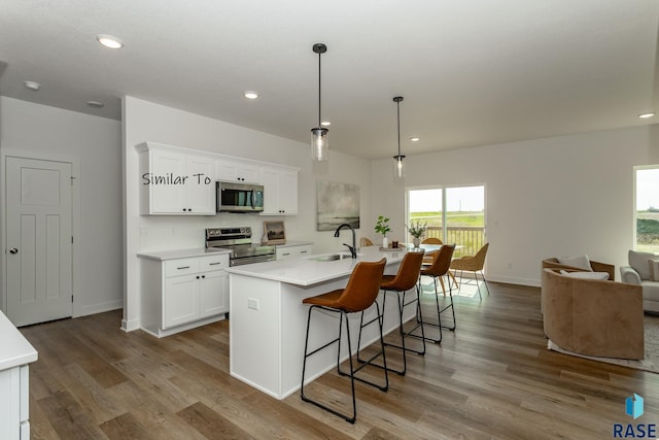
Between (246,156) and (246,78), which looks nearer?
(246,78)

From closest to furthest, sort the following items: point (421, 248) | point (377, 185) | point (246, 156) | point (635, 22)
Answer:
point (635, 22) → point (421, 248) → point (246, 156) → point (377, 185)

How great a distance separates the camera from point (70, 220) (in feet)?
14.1

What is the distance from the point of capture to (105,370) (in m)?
2.85

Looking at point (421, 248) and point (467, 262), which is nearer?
point (421, 248)

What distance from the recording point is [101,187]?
15.1 ft

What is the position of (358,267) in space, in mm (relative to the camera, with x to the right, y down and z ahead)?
(191, 309, 2191)

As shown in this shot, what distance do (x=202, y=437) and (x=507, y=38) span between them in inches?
139

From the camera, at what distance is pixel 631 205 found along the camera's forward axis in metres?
5.28

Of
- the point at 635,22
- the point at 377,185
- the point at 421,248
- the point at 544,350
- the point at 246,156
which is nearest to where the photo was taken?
the point at 635,22

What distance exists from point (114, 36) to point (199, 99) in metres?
1.37

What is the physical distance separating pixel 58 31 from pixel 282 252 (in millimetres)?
3406

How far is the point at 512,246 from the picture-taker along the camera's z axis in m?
6.33

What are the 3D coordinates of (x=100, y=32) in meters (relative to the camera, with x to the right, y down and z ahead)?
(-1.72, -1.40, 2.52)

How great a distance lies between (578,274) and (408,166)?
14.8ft

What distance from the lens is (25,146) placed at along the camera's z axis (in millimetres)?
3924

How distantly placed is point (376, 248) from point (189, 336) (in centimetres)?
240

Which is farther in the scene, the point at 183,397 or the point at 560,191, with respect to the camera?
the point at 560,191

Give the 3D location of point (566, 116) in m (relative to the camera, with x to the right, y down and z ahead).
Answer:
(3.29, -1.43, 4.66)

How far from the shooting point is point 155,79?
11.1ft

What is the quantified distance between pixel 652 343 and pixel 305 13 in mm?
4485

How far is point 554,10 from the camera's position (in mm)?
2285

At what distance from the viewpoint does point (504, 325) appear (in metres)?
4.01
